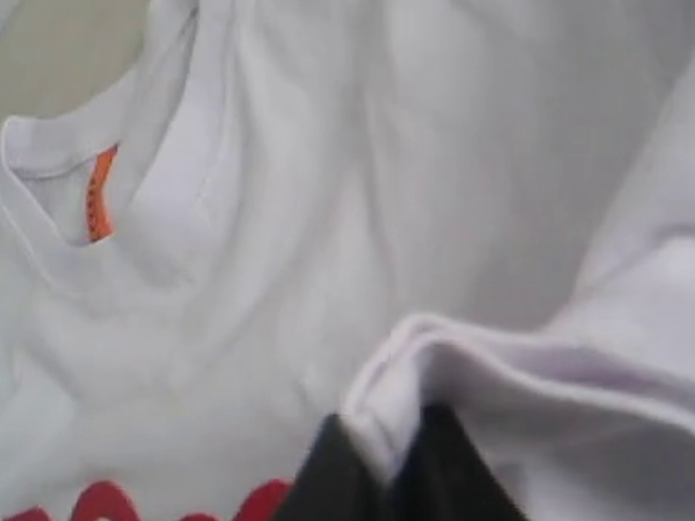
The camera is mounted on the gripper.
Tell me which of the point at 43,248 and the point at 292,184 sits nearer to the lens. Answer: the point at 292,184
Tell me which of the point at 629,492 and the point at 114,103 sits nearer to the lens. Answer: the point at 629,492
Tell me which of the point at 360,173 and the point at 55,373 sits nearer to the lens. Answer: the point at 360,173
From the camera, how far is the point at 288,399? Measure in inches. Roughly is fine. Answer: roughly 9 in
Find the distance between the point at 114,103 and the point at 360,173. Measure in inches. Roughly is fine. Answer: roughly 6 in
